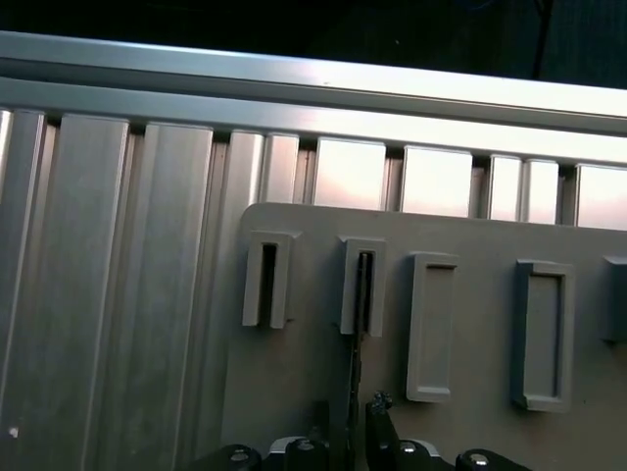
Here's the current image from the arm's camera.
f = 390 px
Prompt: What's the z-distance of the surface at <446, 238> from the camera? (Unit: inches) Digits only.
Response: 6.5

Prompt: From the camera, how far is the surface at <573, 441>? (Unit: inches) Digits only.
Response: 6.5

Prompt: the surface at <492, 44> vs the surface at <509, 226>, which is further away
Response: surface at <492, 44>

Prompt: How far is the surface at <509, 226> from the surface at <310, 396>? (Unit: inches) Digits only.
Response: 4.4

